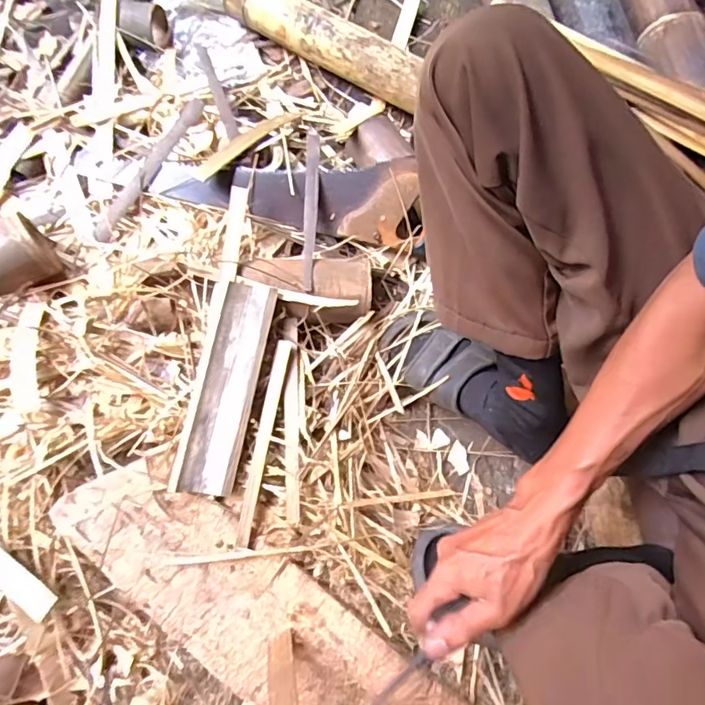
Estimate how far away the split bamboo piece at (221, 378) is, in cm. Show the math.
Endpoints: (252, 282), (199, 494)
Real span ~ 24.5 cm
Span in pixels = sqrt((252 - 199)**2 + (494 - 282)**2) = 219 px
Focal length ~ 500 px
Depth = focal length * real span / span in pixels = 500 * 24.5 / 219 = 55.9 cm
